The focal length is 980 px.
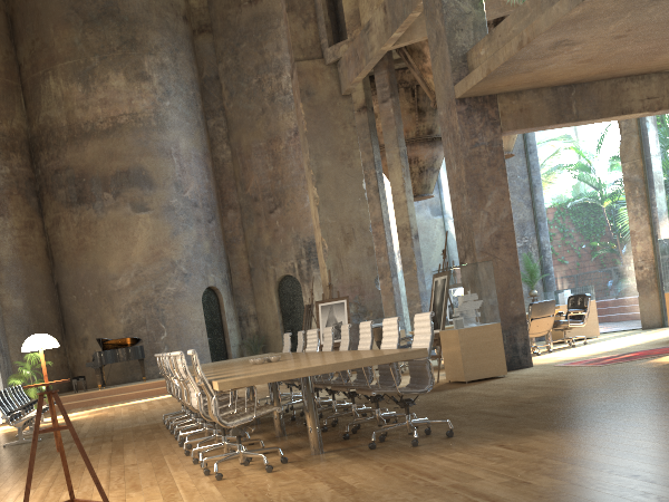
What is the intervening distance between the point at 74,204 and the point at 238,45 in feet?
21.1

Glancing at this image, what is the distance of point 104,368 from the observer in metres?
26.3

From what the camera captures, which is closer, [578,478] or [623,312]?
[578,478]

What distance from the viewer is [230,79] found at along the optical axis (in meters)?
28.8

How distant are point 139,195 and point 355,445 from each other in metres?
19.3

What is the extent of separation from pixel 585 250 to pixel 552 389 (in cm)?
2919

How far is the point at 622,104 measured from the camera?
14812 millimetres

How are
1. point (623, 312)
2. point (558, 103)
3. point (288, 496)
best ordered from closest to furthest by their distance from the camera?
point (288, 496)
point (558, 103)
point (623, 312)

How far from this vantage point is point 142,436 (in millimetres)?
12269

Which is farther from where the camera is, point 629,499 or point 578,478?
point 578,478

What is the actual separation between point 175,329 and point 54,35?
842 centimetres

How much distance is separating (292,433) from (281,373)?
299 centimetres

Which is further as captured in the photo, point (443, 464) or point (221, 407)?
point (221, 407)

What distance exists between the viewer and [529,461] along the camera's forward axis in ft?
20.2

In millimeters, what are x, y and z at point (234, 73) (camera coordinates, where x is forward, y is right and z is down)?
(28643, -2843, -4929)

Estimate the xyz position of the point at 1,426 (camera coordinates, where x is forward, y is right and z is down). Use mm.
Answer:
(20004, -7032, 3653)

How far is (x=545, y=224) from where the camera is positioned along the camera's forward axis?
33.1m

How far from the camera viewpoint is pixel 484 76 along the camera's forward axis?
13229 millimetres

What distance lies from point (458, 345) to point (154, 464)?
208 inches

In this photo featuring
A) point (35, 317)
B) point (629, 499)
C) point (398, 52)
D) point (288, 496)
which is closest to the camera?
point (629, 499)

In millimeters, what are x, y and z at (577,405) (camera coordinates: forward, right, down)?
(8762, 2147, 1371)

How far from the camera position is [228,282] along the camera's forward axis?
2820 centimetres

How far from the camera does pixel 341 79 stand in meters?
21.0
